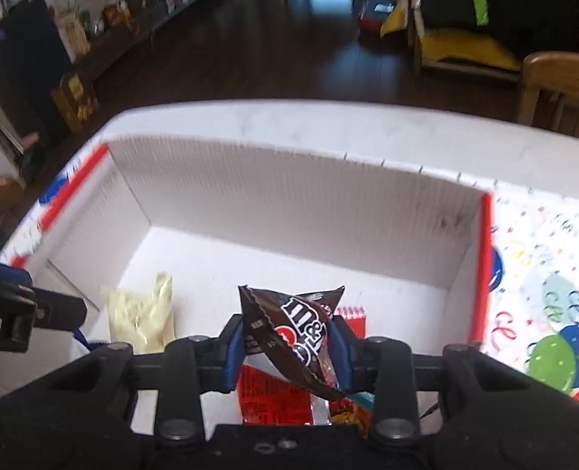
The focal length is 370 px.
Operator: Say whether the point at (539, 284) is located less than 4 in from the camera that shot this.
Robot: No
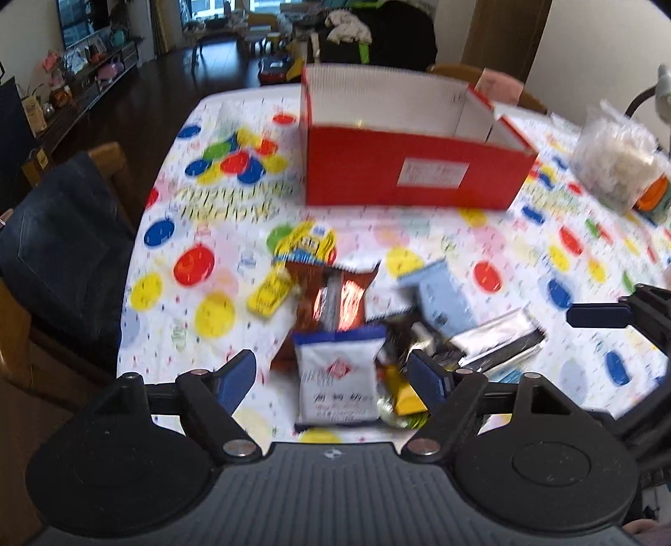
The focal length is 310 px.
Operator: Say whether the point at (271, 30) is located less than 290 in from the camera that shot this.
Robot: Yes
